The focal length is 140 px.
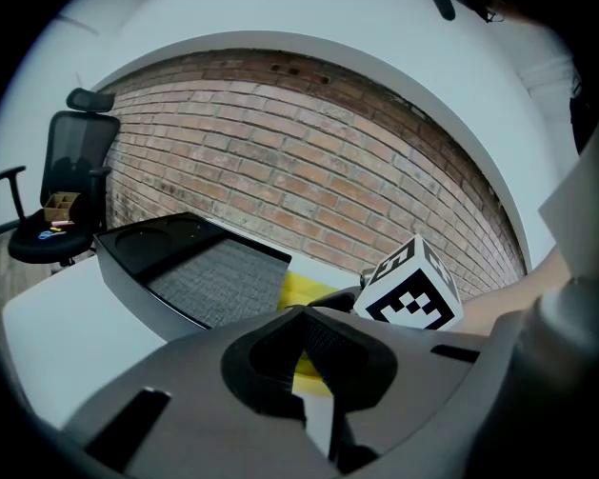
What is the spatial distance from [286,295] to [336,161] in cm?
42.6

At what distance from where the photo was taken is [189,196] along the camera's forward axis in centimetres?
48.4

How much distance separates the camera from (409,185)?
1.411 ft

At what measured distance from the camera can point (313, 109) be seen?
382 millimetres

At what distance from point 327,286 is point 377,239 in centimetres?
31.8

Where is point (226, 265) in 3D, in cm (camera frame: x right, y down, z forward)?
(-11.1, 3.9, 20.3)

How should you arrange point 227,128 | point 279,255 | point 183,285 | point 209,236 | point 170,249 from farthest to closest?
1. point 227,128
2. point 279,255
3. point 209,236
4. point 170,249
5. point 183,285

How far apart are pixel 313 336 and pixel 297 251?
1.432 ft

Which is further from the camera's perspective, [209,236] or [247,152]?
[247,152]

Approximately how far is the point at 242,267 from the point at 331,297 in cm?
14.9

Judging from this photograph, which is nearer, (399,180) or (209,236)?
(209,236)

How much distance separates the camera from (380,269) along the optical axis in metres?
0.136

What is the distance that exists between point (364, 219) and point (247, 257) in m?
0.407

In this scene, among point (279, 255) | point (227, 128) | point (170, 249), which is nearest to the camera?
point (170, 249)

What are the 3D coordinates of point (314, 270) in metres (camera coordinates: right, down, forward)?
(0.048, 0.100, 0.447)

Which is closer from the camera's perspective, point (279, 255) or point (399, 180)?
point (279, 255)

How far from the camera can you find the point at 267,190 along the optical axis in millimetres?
467

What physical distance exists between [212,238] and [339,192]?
0.395 m

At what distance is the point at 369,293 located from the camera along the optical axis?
105mm

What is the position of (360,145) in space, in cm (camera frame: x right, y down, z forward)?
(20.3, -31.6, 40.7)

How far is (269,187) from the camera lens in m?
0.463

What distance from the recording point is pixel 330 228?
491mm

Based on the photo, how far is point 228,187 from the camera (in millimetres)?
469
